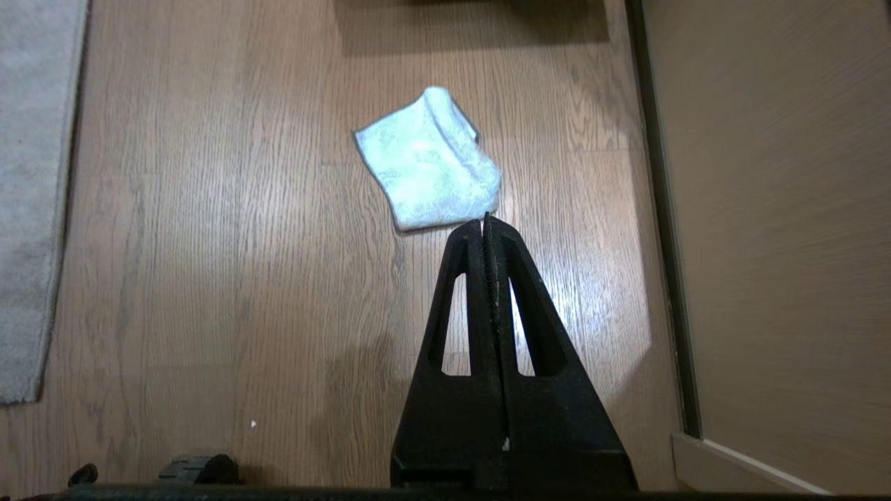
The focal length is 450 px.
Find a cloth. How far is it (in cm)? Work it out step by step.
Pixel: (437, 176)
Edge pixels: (385, 194), (476, 140)
Size in the image = √((476 - 385)² + (194 - 140)²) = 106 px
True size ≈ 15.6 cm
Distance from the camera = focal length · true size / size in the image = 450 · 15.6 / 106 = 66.2 cm
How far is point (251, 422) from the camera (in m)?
0.620
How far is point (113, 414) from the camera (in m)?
0.627
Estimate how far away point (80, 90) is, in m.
0.723
